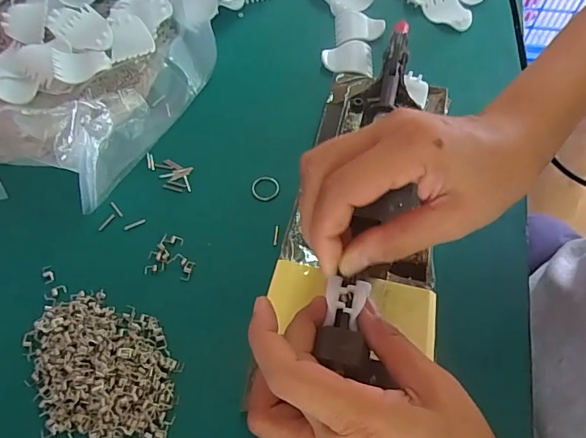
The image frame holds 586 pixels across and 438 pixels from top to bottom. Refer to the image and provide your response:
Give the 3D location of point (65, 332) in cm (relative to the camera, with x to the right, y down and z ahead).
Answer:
(-14.3, 7.2, 28.9)

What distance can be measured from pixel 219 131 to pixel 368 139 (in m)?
0.184

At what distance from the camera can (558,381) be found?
292 mm

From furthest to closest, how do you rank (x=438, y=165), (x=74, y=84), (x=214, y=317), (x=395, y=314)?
1. (x=74, y=84)
2. (x=214, y=317)
3. (x=395, y=314)
4. (x=438, y=165)

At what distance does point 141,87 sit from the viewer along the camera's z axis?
1.293 feet

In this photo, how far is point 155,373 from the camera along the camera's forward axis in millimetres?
281

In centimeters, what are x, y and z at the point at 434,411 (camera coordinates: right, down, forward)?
(6.6, 9.0, 21.3)

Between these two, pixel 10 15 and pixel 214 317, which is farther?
pixel 10 15

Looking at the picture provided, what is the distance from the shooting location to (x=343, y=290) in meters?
0.257

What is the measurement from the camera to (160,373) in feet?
0.925

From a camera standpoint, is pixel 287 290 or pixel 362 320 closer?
pixel 362 320

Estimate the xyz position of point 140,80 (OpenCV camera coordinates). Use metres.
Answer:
(-0.132, -0.120, 0.395)

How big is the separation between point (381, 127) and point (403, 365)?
12.1 centimetres

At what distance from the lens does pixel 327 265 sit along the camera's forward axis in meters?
0.233

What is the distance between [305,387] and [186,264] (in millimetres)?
148

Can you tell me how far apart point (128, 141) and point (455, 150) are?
0.260m

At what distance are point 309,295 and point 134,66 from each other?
255mm

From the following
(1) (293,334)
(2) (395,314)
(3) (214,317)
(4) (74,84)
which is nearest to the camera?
(1) (293,334)

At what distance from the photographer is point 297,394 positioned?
20.5cm

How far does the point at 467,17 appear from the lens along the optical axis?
42.9 centimetres

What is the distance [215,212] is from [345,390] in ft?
0.587

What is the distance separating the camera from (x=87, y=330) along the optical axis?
29.0cm

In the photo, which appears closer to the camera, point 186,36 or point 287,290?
point 287,290
